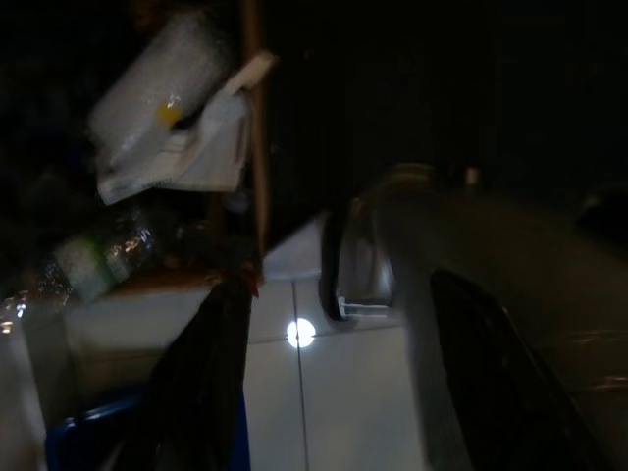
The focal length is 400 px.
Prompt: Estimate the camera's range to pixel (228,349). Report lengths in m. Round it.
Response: Somewhere near 0.08 meters.

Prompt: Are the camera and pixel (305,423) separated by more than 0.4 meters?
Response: yes

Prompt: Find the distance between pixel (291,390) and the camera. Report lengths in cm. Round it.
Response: Close to 70 centimeters.

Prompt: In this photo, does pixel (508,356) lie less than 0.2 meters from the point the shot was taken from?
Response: yes

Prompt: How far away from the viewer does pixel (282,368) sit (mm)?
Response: I'd say 686 millimeters.

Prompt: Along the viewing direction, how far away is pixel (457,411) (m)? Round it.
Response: 0.09 meters or so.

